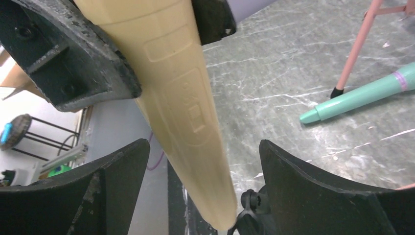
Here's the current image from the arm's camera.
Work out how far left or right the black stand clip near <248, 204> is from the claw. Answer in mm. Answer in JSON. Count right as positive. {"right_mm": 46}
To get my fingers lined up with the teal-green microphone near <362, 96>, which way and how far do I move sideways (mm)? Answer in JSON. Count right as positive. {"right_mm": 275}
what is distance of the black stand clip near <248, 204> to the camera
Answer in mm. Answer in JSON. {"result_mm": 230}
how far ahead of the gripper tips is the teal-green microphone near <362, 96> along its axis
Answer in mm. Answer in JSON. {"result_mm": 189}
